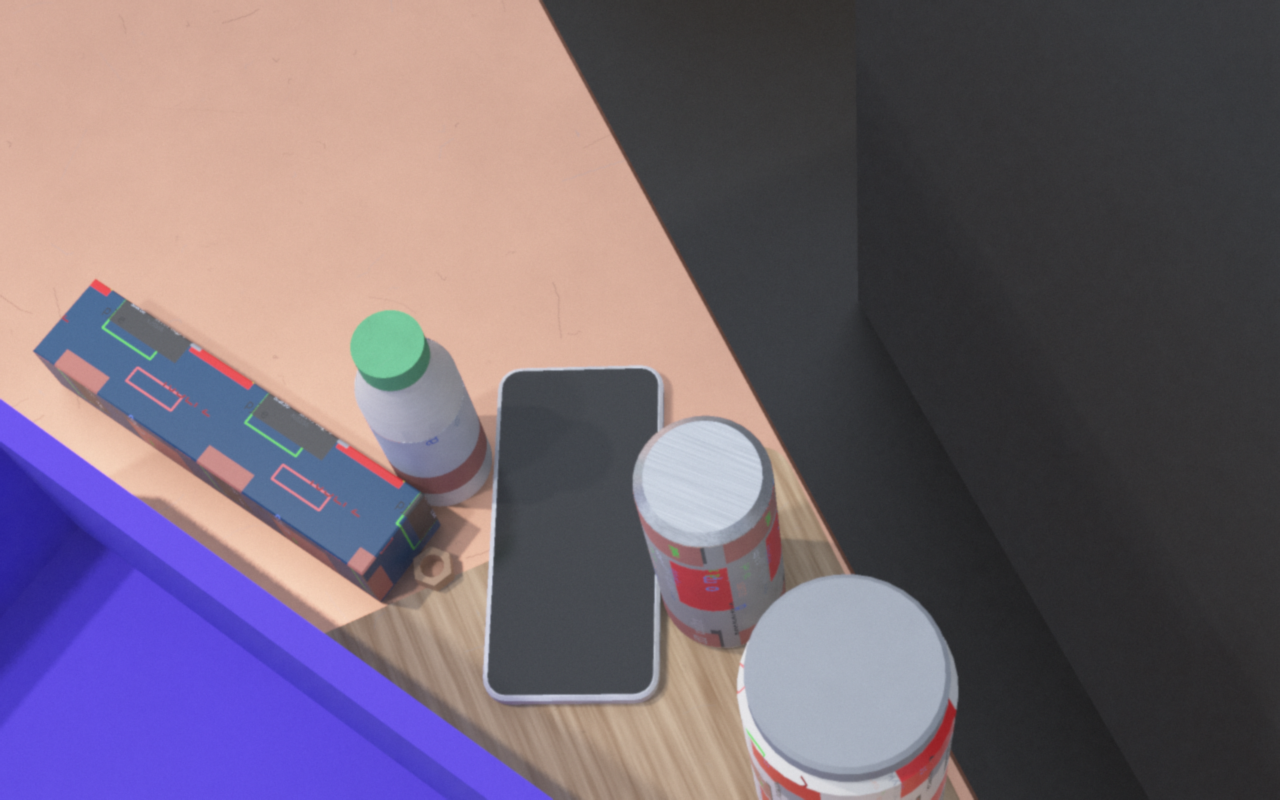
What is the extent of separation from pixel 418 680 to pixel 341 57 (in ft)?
1.07

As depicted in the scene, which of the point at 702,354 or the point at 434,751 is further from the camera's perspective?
the point at 702,354

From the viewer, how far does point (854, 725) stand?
0.71 metres

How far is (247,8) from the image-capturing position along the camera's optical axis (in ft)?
3.42

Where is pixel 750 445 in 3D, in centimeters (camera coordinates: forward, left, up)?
(77.2, -4.1, -1.7)

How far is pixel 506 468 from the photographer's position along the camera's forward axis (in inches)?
36.07

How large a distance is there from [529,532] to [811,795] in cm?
22.2

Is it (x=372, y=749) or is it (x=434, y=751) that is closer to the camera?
(x=434, y=751)

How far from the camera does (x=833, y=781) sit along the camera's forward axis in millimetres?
715

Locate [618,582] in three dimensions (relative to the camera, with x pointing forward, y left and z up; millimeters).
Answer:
(889, 9, -79)

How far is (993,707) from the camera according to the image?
69.68 inches

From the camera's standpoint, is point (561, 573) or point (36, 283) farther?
point (36, 283)

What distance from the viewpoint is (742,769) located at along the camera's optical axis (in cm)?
85.9

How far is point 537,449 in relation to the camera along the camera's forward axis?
3.013 feet

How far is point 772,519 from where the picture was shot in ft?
2.58

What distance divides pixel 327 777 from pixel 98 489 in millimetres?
161

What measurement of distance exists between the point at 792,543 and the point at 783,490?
0.03 m
